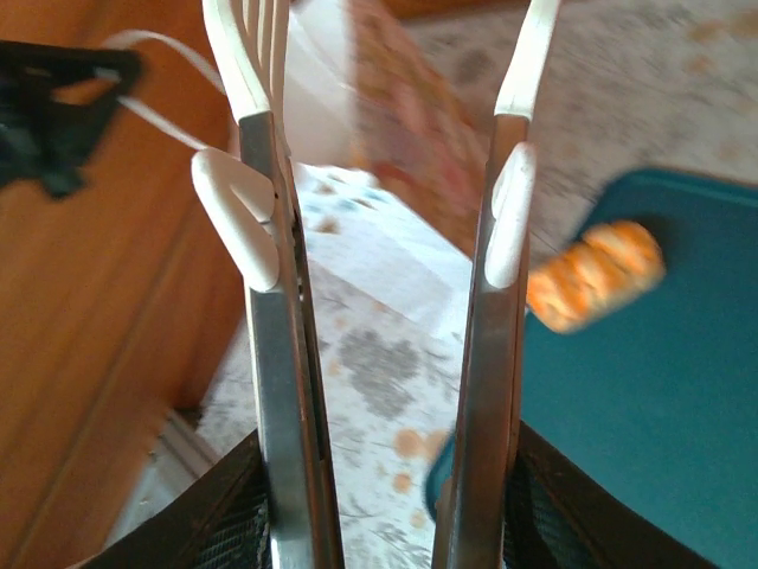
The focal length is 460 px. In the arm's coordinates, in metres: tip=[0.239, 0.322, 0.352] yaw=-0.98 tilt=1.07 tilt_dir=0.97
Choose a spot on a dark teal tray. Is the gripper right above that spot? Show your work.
Dark teal tray: at (643, 396)
Where the gripper would land: (390, 443)
Error right in the picture ≈ 0.020 m
Error up in the picture ≈ 0.076 m
Picture right, in the arm's axes = (cos(yaw), sin(yaw)) = (cos(-0.98), sin(-0.98)) = (0.557, -0.830)
Picture up, in the arm's axes = (-sin(yaw), cos(yaw)) = (0.830, 0.557)
Move = error right × picture right + error up × picture up = 0.020 × (0.557, -0.830) + 0.076 × (0.830, 0.557) = (0.074, 0.026) m
New position = tip + move = (0.239, 0.322) + (0.074, 0.026) = (0.313, 0.348) m
Length of the move = √(0.074² + 0.026²) = 0.078 m
Lined up (within 0.02 m)? 0.078 ≥ 0.02, so no
